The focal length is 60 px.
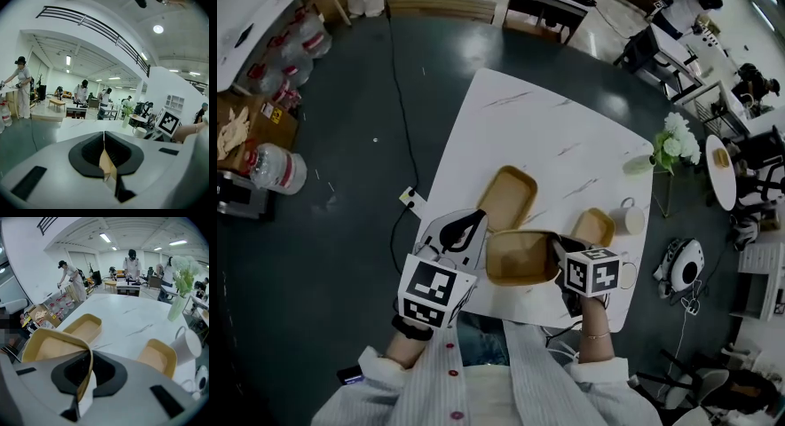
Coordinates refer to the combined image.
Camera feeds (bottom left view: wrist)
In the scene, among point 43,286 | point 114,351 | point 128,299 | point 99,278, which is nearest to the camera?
point 114,351

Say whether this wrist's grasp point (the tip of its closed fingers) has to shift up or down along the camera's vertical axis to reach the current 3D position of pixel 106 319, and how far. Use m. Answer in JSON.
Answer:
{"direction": "up", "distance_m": 0.061}

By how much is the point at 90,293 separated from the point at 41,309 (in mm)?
2750

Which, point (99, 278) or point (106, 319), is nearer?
point (106, 319)

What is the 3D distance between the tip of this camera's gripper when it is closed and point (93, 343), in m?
0.123

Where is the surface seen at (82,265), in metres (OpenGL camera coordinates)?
(-1.181, 3.414, -2.788)

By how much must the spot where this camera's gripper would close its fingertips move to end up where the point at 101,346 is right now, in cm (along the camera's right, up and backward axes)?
(1.9, -3.7, -10.7)

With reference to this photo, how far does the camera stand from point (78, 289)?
72.80 inches

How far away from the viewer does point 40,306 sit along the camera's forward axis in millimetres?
1074

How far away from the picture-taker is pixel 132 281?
1.523 meters

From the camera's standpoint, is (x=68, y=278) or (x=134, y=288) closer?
(x=134, y=288)

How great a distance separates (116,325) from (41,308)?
1929 millimetres

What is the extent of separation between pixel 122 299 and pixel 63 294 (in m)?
2.045

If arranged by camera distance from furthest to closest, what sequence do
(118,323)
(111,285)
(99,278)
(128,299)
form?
(99,278) → (111,285) → (128,299) → (118,323)

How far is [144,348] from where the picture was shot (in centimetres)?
18.7

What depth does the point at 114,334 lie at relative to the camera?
23.8 centimetres

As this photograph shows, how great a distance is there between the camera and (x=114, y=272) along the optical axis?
2881mm

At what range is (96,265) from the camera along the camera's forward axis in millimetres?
3988

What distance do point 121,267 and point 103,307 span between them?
20.426 ft

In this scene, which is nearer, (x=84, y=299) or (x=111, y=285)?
(x=84, y=299)

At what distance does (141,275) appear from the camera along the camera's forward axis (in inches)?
168.41

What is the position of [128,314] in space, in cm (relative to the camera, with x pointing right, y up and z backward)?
(11.9, 3.5, -30.3)

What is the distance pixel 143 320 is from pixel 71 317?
387mm

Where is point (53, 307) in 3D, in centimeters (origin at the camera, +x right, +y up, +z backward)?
(-140.8, 39.3, -132.2)

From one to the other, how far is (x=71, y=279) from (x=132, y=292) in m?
1.862

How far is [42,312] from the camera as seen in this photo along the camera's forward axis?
3.274ft

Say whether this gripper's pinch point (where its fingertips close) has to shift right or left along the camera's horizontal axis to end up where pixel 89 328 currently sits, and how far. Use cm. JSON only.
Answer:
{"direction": "left", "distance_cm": 3.9}
